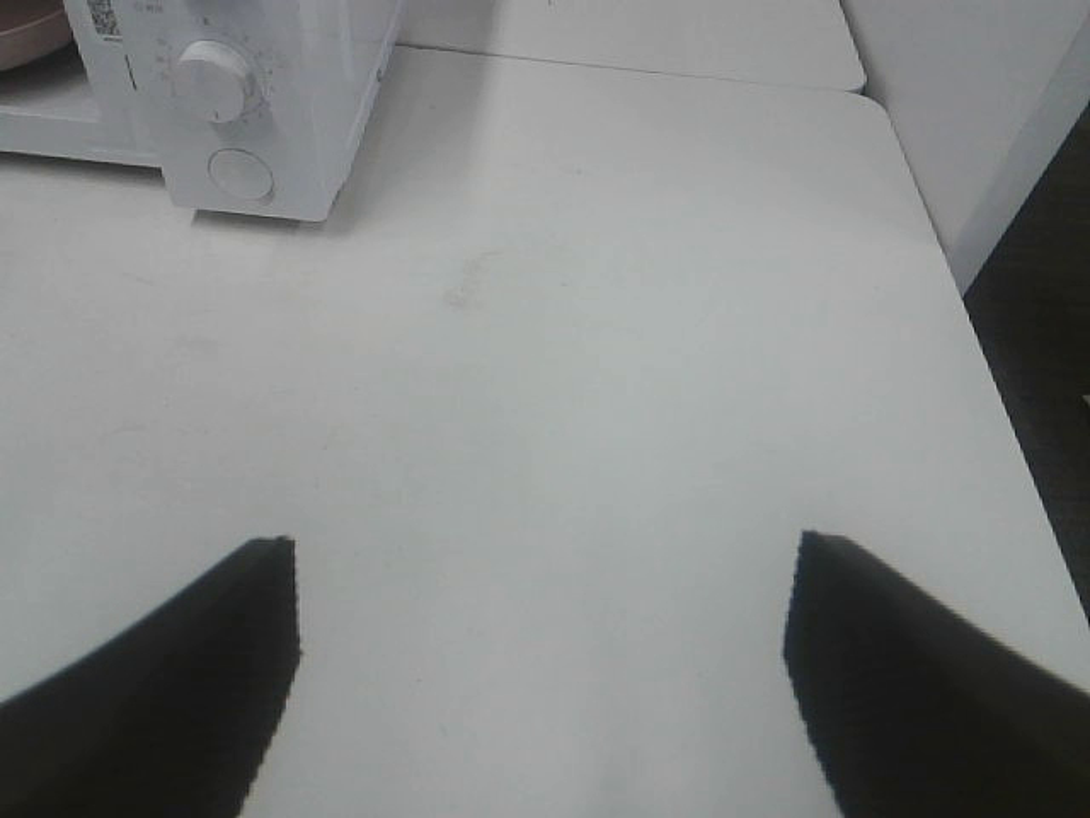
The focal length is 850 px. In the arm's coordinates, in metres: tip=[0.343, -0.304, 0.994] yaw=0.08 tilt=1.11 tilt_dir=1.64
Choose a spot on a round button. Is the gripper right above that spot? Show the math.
Round button: pixel (242, 174)
Going straight down, the gripper lands: below the image
Gap right in the image ≈ -0.156 m
Gap up in the image ≈ 0.350 m
Image right, in the arm's axes = (cos(yaw), sin(yaw)) = (cos(0.08), sin(0.08)) = (0.997, 0.080)
Image up, in the arm's axes = (-sin(yaw), cos(yaw)) = (-0.080, 0.997)
Move = gap right × image right + gap up × image up = -0.156 × (0.997, 0.080) + 0.350 × (-0.080, 0.997) = (-0.184, 0.336) m
New position = tip + move = (0.343, -0.304) + (-0.184, 0.336) = (0.159, 0.032) m
Length of the move = √((-0.184)² + 0.336²) = 0.383 m
Lined up (within 0.02 m)? 0.383 ≥ 0.02, so no
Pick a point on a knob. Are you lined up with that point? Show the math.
Knob: pixel (217, 77)
Going straight down, the gripper lands: below the image
Gap right in the image ≈ -0.150 m
Gap up in the image ≈ 0.332 m
Image right, in the arm's axes = (cos(yaw), sin(yaw)) = (cos(0.08), sin(0.08)) = (0.997, 0.080)
Image up, in the arm's axes = (-sin(yaw), cos(yaw)) = (-0.080, 0.997)
Move = gap right × image right + gap up × image up = -0.150 × (0.997, 0.080) + 0.332 × (-0.080, 0.997) = (-0.176, 0.319) m
New position = tip + move = (0.343, -0.304) + (-0.176, 0.319) = (0.167, 0.015) m
Length of the move = √((-0.176)² + 0.319²) = 0.364 m
Lined up (within 0.02 m)? 0.364 ≥ 0.02, so no
